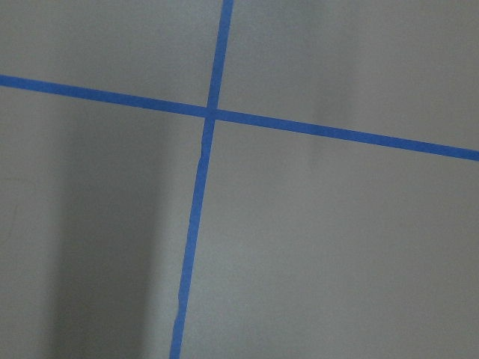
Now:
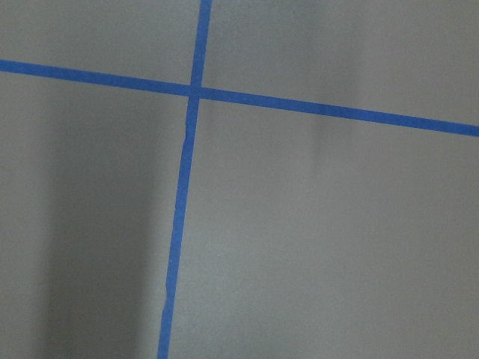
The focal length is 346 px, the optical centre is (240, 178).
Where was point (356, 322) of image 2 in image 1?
[360, 336]
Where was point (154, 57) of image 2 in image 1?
[173, 81]
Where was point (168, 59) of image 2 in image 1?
[186, 82]
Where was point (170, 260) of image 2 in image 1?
[183, 273]
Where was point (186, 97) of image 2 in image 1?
[203, 118]
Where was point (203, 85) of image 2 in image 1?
[219, 107]
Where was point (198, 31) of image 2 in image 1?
[215, 57]
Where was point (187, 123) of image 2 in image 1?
[203, 142]
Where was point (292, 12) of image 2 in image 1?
[303, 41]
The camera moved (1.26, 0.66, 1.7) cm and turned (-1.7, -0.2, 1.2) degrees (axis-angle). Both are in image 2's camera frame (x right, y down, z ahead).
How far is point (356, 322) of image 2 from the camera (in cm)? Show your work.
In image 1: (360, 336)
Lens distortion: small
Without the rotation = (360, 336) rotated by (1.7, 0.2, -1.2) degrees = (363, 321)
Parallax in x = 363 - 356 = 7 px, too small to triangulate
Estimated depth ~ 33.6 cm
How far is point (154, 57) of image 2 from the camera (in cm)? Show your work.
In image 1: (173, 81)
Lens distortion: small
Without the rotation = (173, 81) rotated by (1.7, 0.2, -1.2) degrees = (172, 71)
Parallax in x = 172 - 154 = 18 px
Pixels from centre = 172 - 240 = -68 px
Depth = (focal length * move right - pixels from centre * move ahead) / parallax = (346 * 1.26 - (-68) * 1.7) / 18 = (435.96 - (-115.6)) / 18 = 551.56 / 18 = 30.6 cm
